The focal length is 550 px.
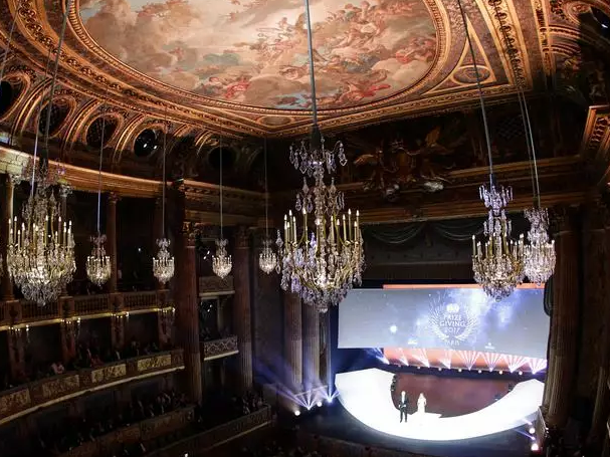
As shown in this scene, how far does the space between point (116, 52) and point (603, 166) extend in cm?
1195

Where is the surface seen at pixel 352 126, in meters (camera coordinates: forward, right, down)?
(18.46, 1.52, -3.35)

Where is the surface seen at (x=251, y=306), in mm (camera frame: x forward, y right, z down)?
(21974, -2167, 3169)

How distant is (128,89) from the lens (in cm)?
1404

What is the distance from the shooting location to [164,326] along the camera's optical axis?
18.8m

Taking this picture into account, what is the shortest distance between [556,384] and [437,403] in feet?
18.5

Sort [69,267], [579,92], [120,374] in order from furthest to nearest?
1. [120,374]
2. [579,92]
3. [69,267]

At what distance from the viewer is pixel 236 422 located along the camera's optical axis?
1825 centimetres

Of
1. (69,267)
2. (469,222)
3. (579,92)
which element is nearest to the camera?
(69,267)

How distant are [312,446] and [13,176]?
43.1 ft

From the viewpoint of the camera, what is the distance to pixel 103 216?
19.3 meters

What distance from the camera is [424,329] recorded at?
21519 mm

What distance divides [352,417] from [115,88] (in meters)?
14.9

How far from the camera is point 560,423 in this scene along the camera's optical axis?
16.1m

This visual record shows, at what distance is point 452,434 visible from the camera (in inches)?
754

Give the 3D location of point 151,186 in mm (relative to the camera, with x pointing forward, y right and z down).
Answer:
(18600, -5289, -1446)

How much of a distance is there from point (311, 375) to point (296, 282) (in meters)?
15.3

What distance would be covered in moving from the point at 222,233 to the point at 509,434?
39.4ft

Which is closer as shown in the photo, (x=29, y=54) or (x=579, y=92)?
(x=29, y=54)

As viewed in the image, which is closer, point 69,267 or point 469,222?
point 69,267

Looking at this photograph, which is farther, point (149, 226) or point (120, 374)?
point (149, 226)

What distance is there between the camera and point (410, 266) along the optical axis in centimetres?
2219

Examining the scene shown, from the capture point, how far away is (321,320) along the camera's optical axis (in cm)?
2262
